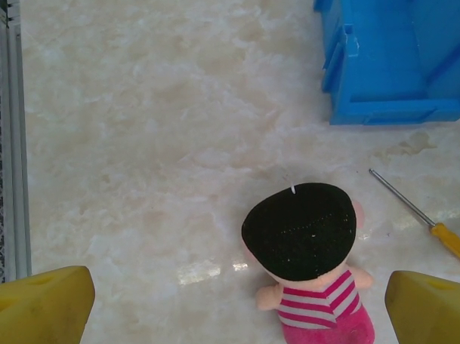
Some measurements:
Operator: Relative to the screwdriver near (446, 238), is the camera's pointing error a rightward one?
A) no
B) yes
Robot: A)
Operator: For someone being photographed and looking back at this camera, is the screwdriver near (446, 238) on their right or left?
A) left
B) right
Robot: A)
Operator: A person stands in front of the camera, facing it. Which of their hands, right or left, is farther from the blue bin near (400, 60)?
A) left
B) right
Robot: B)
